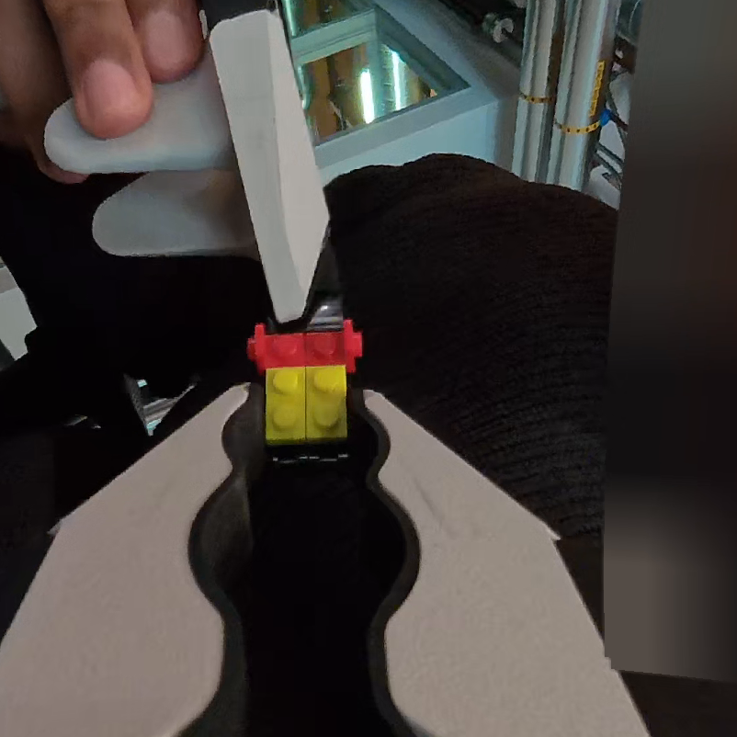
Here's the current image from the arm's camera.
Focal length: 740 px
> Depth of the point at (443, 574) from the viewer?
around 87 mm
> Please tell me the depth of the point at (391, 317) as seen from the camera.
around 291 mm
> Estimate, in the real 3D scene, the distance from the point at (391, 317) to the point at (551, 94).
around 3118 mm
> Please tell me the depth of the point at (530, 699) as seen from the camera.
around 71 mm
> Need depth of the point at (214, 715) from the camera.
around 67 mm
